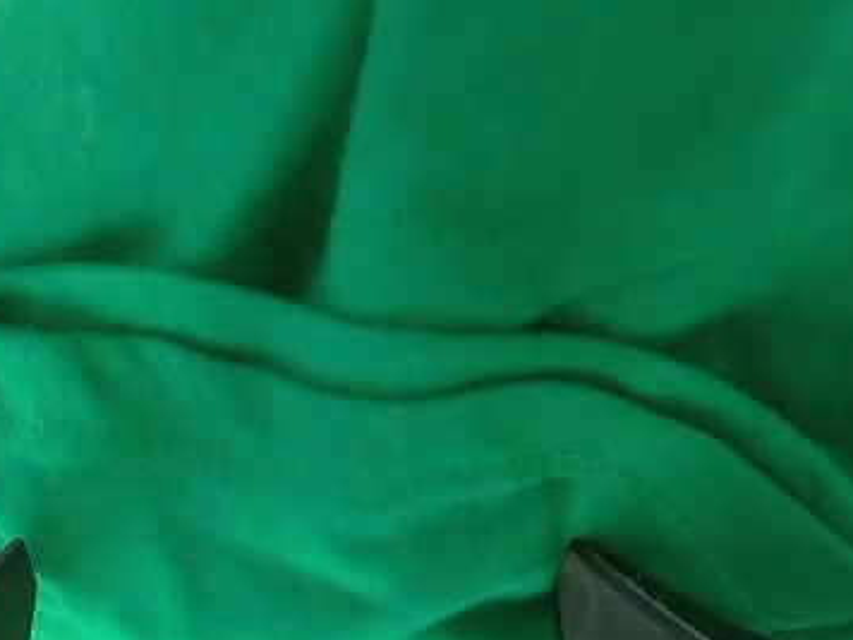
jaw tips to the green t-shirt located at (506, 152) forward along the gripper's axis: 2.0 cm
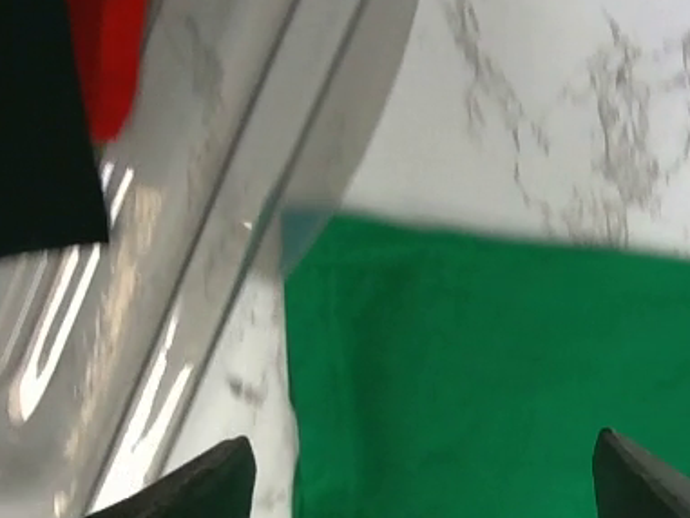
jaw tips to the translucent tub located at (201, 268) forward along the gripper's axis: 11.3 cm
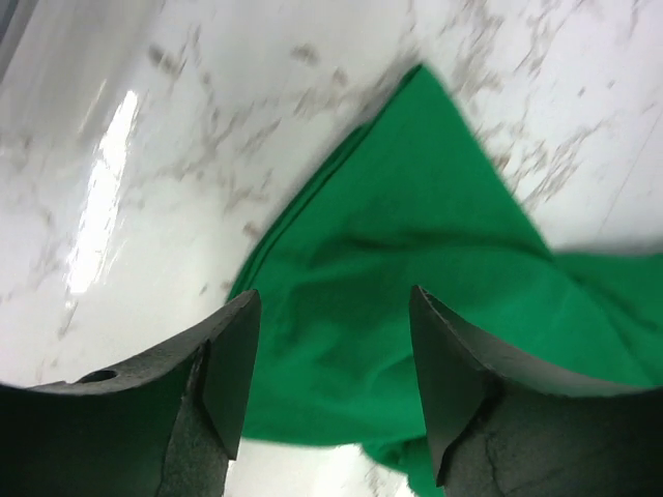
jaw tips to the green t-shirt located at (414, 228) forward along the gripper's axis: 7.7 cm
